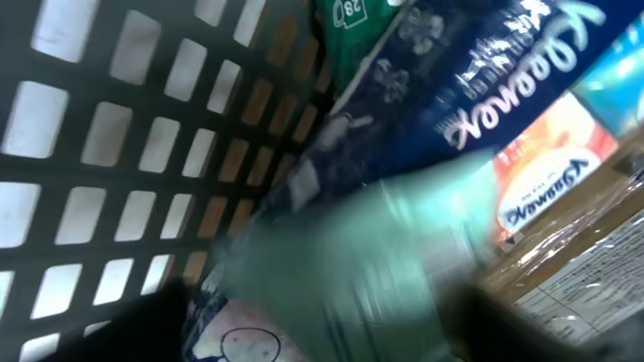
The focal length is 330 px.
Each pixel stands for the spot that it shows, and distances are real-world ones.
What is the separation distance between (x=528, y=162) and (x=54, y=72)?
0.159m

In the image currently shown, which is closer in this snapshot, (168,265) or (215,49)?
(215,49)

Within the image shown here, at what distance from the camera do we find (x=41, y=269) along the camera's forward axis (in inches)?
5.20

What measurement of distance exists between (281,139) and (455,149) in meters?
0.133

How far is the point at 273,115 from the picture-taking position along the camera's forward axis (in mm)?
199

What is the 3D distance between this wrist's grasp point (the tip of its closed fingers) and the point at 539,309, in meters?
0.088

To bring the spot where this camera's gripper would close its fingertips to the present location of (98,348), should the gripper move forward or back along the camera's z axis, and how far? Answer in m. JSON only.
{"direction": "back", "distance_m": 0.038}

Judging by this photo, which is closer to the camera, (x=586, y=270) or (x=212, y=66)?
(x=586, y=270)

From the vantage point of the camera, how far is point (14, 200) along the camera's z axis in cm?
11.6

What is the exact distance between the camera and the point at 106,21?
116 mm

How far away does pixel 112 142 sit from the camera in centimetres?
13.4

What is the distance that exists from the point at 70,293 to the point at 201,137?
92 mm

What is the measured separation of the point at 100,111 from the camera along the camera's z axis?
126mm

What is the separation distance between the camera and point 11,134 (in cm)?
10.8

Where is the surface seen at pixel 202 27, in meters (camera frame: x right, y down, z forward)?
(-0.054, -0.069, 0.144)

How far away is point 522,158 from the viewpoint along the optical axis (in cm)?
10.0

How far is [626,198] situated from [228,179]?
179 mm

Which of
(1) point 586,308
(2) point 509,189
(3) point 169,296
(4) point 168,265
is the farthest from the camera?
(4) point 168,265

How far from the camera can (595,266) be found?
11.5 cm

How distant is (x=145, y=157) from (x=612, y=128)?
177 millimetres

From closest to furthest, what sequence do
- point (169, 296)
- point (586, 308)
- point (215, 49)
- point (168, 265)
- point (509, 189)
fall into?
point (169, 296), point (509, 189), point (586, 308), point (215, 49), point (168, 265)

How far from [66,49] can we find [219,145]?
7.9cm

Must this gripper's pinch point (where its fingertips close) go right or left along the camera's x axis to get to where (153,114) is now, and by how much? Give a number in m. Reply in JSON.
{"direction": "left", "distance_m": 0.074}

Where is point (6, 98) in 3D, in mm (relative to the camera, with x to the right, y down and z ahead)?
(-102, -27, 104)

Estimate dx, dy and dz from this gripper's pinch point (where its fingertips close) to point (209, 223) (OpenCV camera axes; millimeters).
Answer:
(-67, -9, 100)

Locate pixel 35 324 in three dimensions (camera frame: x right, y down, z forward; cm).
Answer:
(-12.4, 6.1, 13.9)

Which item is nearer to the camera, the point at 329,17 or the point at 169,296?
the point at 169,296
